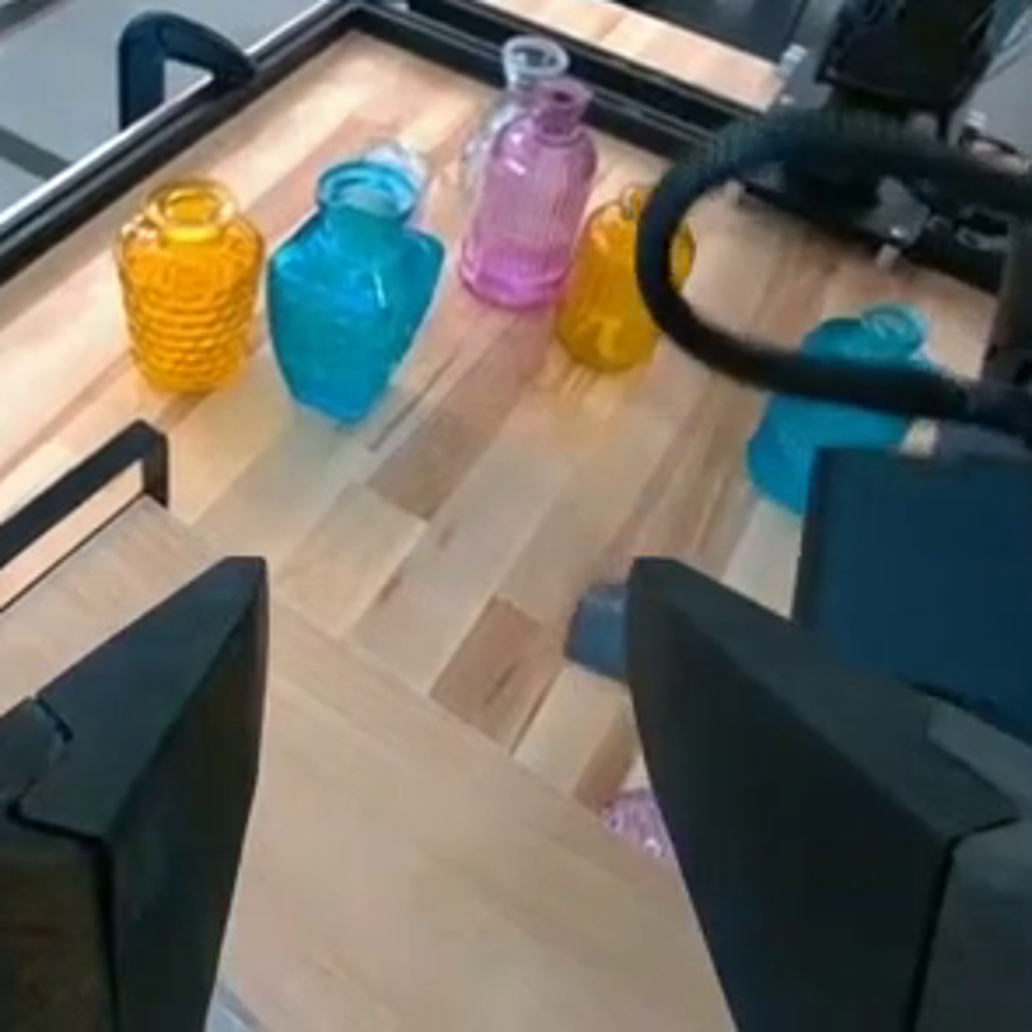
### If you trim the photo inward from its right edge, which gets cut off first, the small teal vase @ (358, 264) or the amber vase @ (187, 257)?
The small teal vase

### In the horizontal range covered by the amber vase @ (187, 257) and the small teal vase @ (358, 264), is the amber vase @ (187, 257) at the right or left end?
Left

